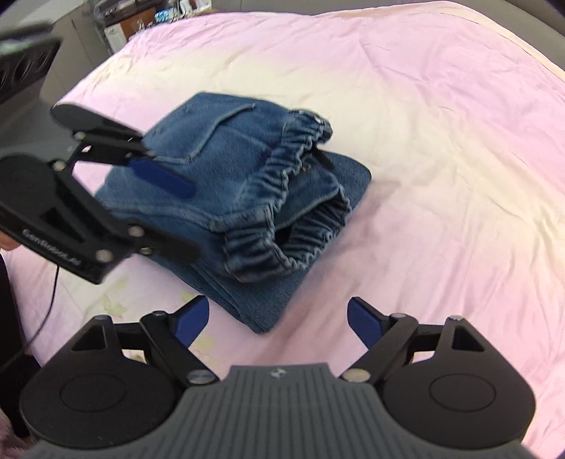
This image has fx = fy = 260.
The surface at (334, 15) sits 58.2 centimeters from the camera.
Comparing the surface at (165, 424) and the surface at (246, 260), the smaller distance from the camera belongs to the surface at (165, 424).
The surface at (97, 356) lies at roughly 5.6 centimeters from the camera.
